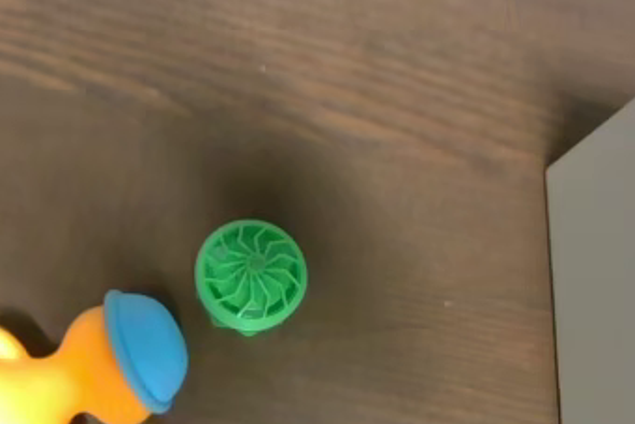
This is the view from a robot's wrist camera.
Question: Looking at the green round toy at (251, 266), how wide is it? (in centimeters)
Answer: I'd say 5.1 centimeters.

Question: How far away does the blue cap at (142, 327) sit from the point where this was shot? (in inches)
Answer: Roughly 9.6 inches.

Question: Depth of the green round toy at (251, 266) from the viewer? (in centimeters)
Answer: Approximately 27.6 centimeters.

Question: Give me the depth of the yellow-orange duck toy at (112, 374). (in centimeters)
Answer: 24.4 centimeters, roughly.

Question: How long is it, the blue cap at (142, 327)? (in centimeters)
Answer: 4.7 centimeters, roughly.

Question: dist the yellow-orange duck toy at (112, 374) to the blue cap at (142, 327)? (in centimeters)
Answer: Approximately 2.2 centimeters.

